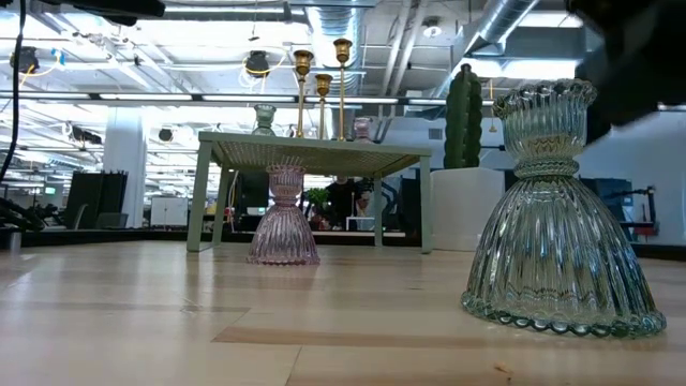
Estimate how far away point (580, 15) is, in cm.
26.7
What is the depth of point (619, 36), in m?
0.26
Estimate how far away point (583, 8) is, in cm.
26.2
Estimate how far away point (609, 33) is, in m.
0.26
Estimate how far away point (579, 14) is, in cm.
26.7
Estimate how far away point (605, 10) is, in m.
0.26
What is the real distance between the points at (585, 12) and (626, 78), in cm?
9.1
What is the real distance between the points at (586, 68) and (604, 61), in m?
0.01
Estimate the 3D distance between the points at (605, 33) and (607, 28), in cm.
0.4
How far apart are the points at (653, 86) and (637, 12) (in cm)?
7.9
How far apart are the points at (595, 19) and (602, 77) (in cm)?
8.8
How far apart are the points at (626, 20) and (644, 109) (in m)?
0.07
